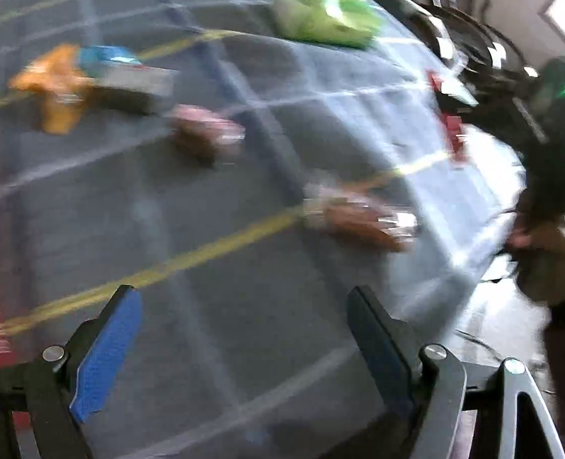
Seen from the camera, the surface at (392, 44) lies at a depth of 42.7cm.
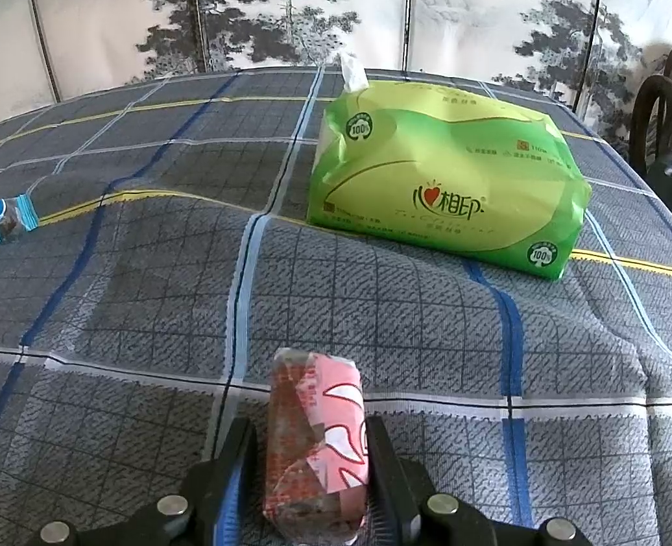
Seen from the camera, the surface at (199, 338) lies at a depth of 14.5cm.
